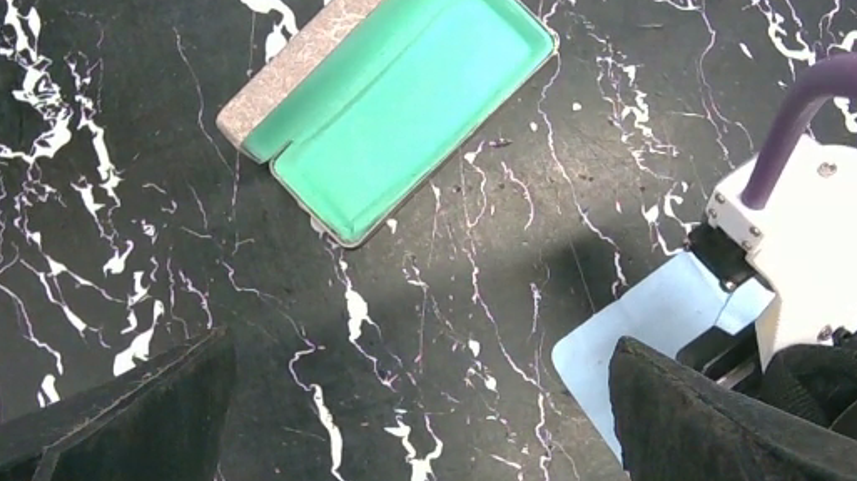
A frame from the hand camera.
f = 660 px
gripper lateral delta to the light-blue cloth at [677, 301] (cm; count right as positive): 14
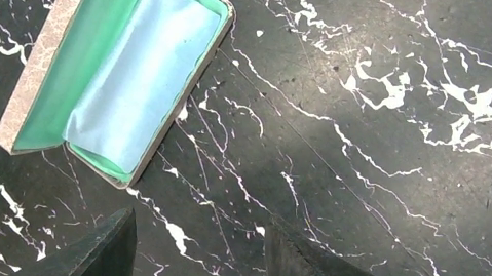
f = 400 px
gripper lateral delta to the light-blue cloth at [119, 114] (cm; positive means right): -6
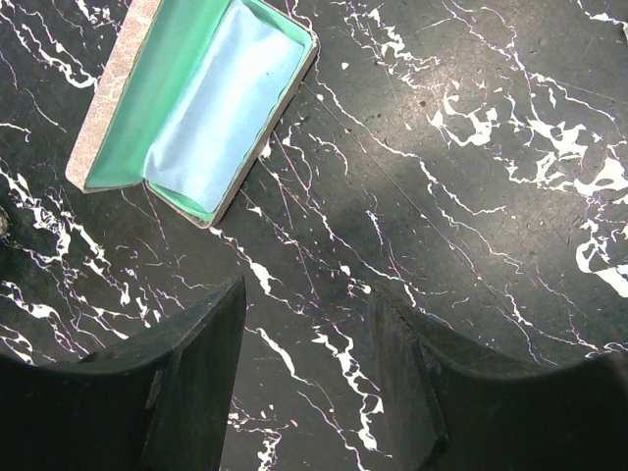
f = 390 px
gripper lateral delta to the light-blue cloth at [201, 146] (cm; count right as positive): -8
